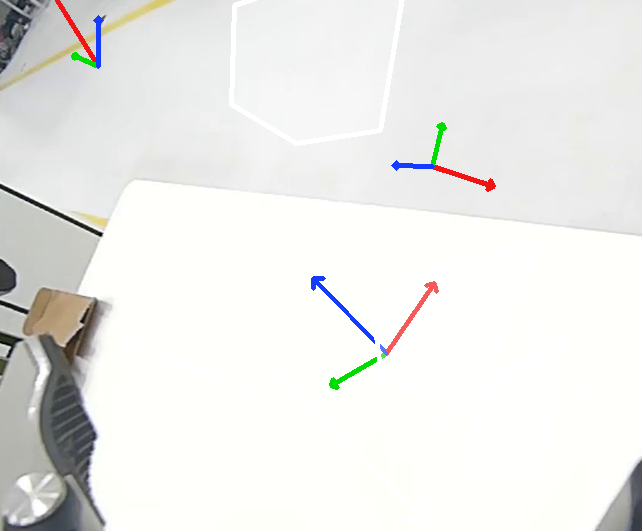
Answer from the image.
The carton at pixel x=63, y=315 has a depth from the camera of 77 cm.
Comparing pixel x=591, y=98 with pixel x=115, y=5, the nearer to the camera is pixel x=591, y=98.
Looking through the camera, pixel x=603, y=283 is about 30 cm away.
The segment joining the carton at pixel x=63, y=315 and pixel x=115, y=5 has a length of 373 cm.
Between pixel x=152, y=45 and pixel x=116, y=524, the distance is 311 cm.
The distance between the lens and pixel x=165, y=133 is 257 cm.
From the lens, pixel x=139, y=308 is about 69 cm away.
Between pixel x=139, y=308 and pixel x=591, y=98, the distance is 94 cm.
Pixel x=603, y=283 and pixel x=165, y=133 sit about 249 cm from each other.
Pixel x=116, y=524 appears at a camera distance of 56 cm.
